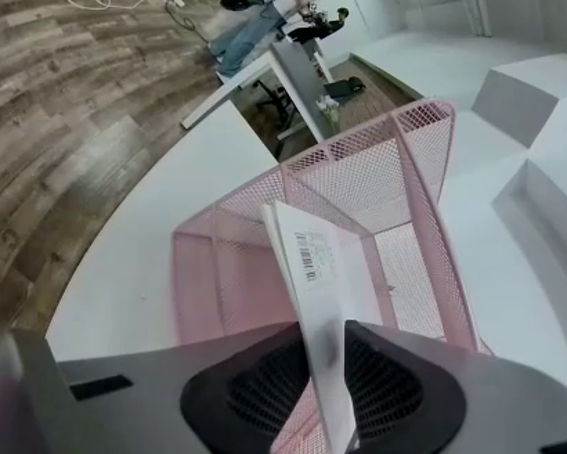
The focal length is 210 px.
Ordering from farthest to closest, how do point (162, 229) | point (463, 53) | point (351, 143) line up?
point (463, 53) > point (162, 229) > point (351, 143)

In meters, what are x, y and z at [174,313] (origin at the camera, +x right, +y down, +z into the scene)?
(-0.118, 0.091, 0.211)

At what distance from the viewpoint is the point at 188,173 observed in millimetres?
285

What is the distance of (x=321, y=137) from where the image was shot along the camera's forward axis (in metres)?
1.185

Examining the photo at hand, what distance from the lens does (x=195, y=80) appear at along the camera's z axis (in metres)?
1.469

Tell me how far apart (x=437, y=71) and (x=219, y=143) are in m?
1.952

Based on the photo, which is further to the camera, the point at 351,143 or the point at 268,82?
the point at 268,82

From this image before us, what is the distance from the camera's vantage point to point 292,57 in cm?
111.8

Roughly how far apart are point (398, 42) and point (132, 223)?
4.653 m

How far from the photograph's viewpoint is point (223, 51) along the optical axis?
5.440ft

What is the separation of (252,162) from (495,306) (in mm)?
746

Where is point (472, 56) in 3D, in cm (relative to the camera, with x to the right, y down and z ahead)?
(159.1, -154.4, 102.6)

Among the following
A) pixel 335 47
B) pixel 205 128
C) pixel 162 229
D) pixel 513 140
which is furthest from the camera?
pixel 335 47

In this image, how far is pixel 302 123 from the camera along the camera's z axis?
95.08 inches

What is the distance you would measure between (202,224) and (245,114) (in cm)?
225.1

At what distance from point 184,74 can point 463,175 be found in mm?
1930

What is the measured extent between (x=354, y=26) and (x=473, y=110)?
5.830m

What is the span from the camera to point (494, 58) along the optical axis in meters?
0.832

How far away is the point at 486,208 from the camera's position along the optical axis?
541 mm

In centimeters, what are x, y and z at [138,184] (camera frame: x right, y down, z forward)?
(-16.5, -4.5, 21.9)

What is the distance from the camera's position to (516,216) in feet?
1.456

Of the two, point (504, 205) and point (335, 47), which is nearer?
point (504, 205)

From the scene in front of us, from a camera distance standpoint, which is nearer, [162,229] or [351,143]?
[351,143]
